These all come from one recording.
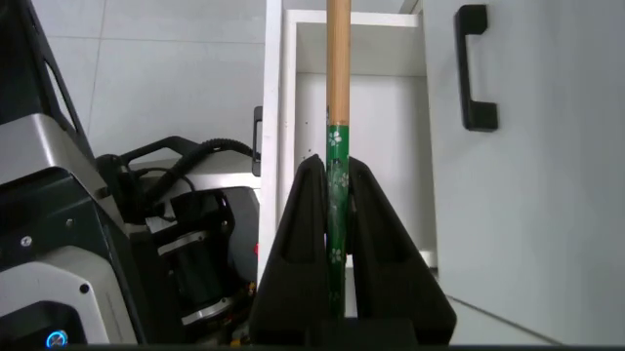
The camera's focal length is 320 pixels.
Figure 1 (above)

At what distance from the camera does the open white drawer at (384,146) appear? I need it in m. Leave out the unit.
0.530
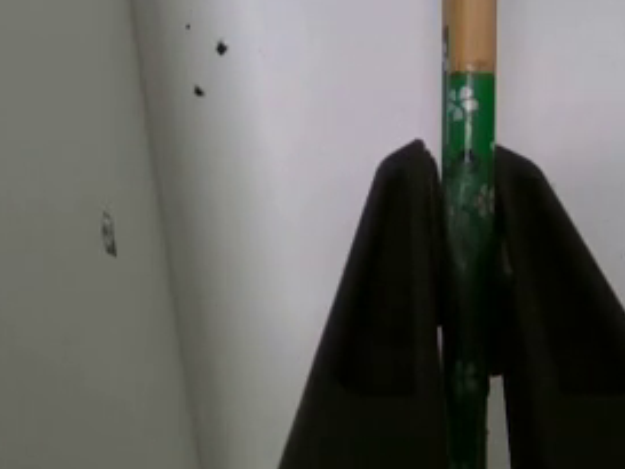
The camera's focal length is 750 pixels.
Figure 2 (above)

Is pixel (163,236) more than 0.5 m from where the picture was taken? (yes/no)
no
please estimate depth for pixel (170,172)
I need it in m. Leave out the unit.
0.235
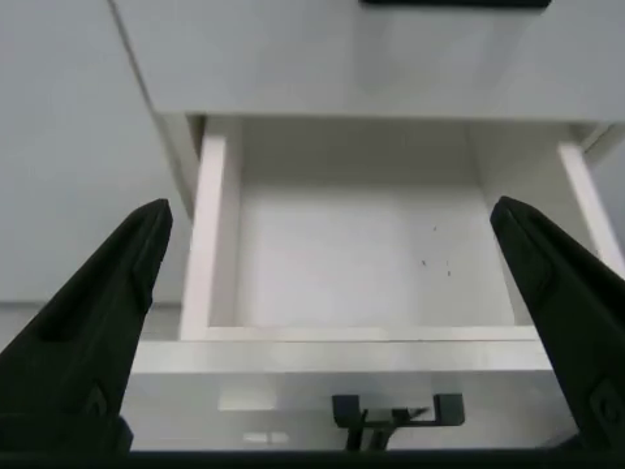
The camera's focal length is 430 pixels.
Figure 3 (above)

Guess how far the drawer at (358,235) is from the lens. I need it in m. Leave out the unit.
0.485
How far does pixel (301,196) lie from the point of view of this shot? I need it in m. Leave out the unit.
0.504
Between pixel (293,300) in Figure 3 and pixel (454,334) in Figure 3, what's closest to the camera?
pixel (454,334) in Figure 3
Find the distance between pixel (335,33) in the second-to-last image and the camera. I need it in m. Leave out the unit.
0.230
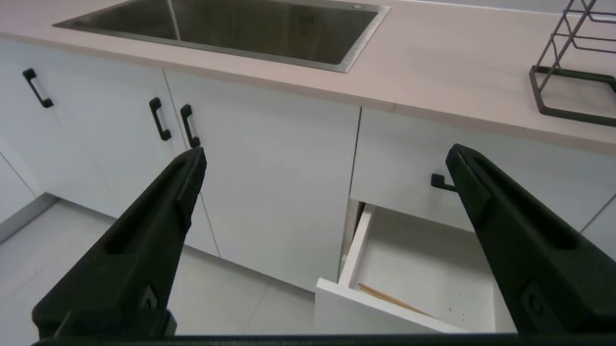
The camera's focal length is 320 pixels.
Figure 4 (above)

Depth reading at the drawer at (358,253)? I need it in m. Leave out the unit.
0.608
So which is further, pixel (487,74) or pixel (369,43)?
pixel (369,43)
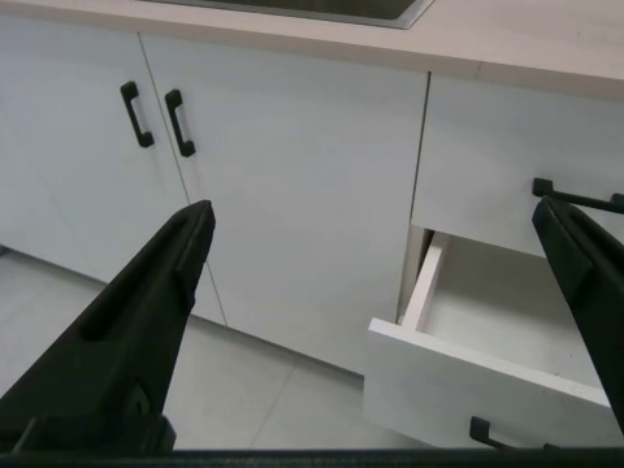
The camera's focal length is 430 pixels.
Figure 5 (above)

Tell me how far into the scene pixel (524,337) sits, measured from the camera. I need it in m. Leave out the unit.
0.638
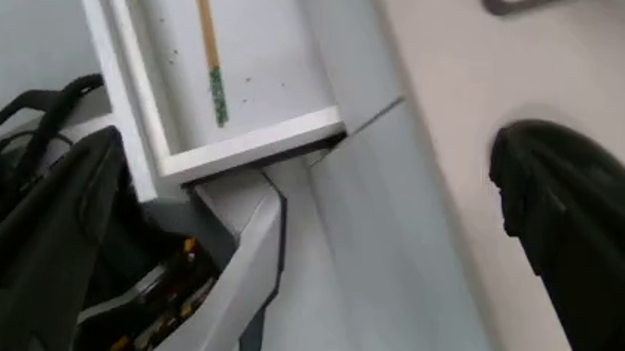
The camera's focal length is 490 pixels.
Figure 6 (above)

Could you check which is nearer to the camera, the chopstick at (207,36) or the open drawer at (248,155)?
open drawer
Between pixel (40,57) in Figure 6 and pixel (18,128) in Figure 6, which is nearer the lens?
pixel (18,128) in Figure 6
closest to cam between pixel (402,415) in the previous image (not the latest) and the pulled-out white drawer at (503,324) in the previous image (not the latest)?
pixel (402,415) in the previous image (not the latest)
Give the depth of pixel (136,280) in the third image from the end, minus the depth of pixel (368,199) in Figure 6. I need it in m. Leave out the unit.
-0.388
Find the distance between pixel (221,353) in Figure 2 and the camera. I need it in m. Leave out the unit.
0.244
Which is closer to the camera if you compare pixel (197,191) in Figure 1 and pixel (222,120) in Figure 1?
pixel (197,191) in Figure 1
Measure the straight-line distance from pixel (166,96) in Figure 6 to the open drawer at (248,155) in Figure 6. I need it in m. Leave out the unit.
0.175
